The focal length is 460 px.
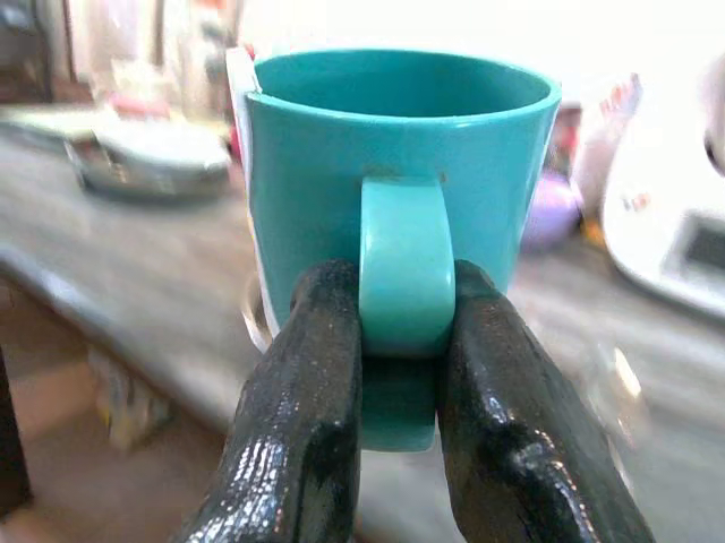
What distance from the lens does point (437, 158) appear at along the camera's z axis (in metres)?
0.087

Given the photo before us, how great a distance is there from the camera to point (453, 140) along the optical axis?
0.281 ft

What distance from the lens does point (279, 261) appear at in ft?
0.379

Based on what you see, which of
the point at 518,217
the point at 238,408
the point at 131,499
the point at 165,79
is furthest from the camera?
the point at 131,499

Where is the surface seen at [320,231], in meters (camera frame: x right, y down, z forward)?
(-0.009, -0.007, 0.100)

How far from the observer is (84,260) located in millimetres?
385

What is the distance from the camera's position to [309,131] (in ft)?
0.286

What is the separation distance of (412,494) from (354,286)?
0.172 m

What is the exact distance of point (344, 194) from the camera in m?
0.092

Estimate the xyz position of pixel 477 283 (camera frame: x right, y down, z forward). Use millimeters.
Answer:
(20, 3, 81)

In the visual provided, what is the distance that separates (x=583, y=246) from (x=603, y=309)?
19.9 centimetres

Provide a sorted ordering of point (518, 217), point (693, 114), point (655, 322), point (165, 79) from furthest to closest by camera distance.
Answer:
point (165, 79) > point (693, 114) > point (655, 322) > point (518, 217)

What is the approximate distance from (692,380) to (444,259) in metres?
0.366

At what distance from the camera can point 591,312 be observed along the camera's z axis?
17.10 inches

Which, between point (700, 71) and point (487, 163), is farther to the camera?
point (700, 71)

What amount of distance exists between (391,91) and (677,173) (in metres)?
0.495

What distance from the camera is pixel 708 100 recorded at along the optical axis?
0.537 m

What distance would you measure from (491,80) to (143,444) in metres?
1.060

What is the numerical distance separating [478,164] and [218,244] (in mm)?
399

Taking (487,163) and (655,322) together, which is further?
(655,322)

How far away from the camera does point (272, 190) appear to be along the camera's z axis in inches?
4.03

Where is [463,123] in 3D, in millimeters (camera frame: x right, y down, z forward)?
(19, -26, 85)
